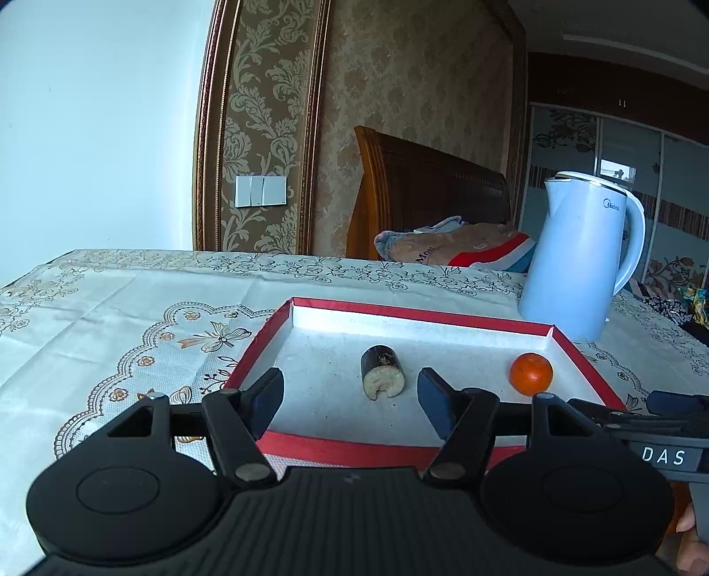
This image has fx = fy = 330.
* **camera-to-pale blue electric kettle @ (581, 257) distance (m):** 0.38
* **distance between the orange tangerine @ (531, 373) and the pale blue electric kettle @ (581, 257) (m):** 0.23
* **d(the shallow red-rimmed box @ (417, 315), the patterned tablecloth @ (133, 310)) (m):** 0.35
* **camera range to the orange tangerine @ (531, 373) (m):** 0.27
